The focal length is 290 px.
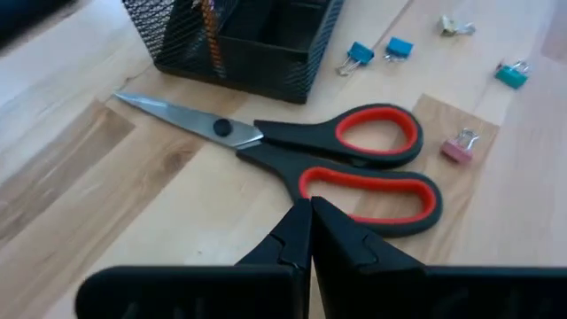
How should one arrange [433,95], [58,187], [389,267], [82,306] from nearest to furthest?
[82,306] < [389,267] < [58,187] < [433,95]

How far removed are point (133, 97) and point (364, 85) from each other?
0.147 metres

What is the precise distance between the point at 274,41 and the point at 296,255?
0.176 meters

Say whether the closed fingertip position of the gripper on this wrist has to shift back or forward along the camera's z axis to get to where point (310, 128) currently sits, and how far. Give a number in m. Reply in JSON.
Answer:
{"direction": "forward", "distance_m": 0.046}

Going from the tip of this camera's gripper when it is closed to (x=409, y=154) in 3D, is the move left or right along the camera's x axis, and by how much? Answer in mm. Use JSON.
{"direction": "right", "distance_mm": 53}

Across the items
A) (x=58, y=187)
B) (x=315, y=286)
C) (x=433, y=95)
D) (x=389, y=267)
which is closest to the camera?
(x=389, y=267)

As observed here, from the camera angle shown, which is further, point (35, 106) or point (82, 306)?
point (35, 106)

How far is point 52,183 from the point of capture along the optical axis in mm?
154

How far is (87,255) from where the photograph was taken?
0.134 metres

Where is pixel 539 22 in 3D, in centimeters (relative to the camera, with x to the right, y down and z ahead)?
(18.2, -10.0, 20.3)

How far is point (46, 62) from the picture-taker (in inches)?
7.93

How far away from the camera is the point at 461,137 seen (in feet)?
0.521

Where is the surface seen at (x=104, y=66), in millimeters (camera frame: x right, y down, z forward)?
(-126, -66, 197)

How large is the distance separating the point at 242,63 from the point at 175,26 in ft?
0.161

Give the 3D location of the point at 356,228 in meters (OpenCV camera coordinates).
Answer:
(0.019, 0.018, 0.077)

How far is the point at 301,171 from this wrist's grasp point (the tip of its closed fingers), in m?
0.039

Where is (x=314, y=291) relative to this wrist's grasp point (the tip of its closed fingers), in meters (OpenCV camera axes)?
(0.002, 0.037, 0.013)

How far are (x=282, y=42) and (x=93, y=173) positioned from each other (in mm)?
145

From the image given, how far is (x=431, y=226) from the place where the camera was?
0.442ft

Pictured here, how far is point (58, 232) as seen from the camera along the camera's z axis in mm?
140

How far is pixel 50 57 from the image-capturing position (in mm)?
204

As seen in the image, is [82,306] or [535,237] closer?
[82,306]

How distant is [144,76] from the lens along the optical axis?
19.1 centimetres

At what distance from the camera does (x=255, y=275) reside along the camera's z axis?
0.112 ft

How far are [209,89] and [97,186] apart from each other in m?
0.085

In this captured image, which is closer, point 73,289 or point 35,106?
point 73,289

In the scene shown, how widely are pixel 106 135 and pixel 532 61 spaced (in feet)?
0.892
